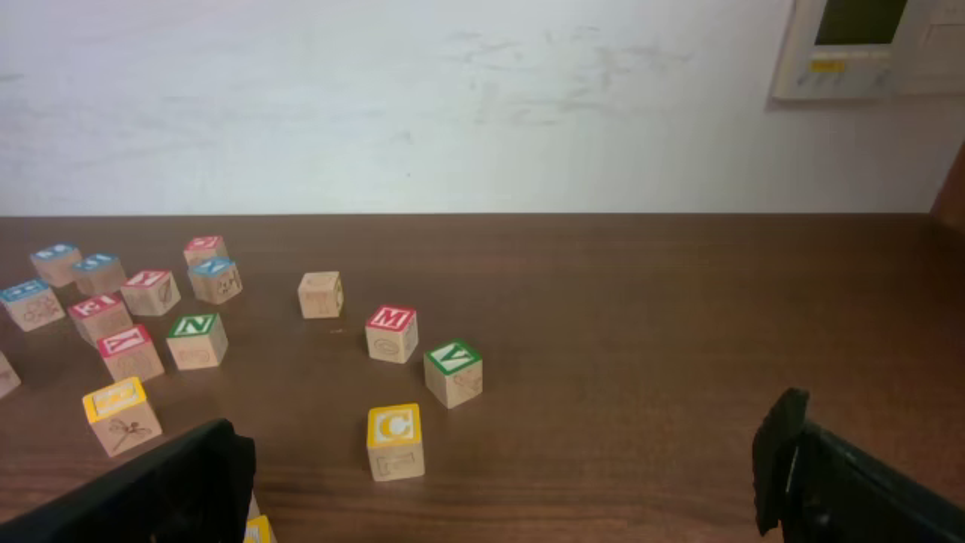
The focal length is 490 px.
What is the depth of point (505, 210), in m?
0.627
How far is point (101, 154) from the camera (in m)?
0.592
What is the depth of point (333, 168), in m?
0.599
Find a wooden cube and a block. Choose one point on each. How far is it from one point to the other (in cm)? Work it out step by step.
Wooden cube: pixel (122, 420), depth ≈ 30.0 cm
Block: pixel (397, 460), depth ≈ 28.1 cm
Offset in the image plane ≈ 17.4 cm
Depth offset = 30.0 − 28.1 = 1.9 cm
Straight-line distance = √(offset in the image plane² + depth offset²) = √(17.4² + 1.9²) = 17.5 cm
